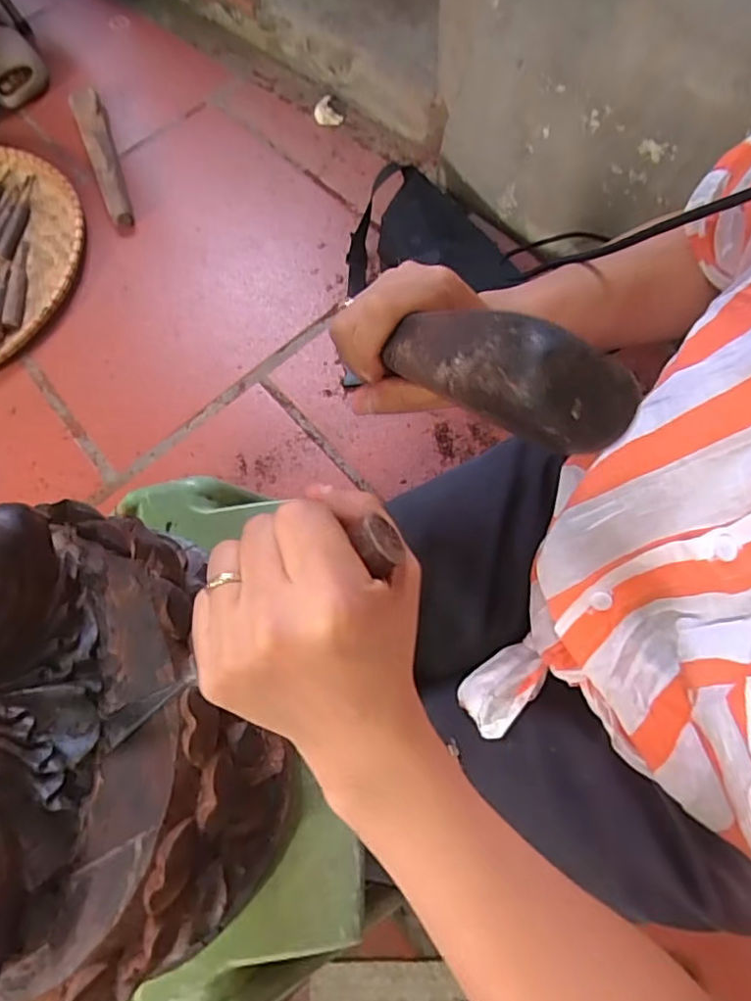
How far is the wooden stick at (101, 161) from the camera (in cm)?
95.3
